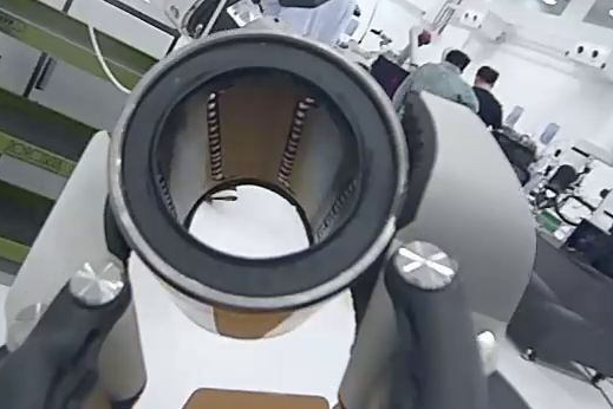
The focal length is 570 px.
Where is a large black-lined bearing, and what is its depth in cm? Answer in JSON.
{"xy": [272, 110], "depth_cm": 11.4}
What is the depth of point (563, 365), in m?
3.083
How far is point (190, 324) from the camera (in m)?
1.857
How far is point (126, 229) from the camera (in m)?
0.094
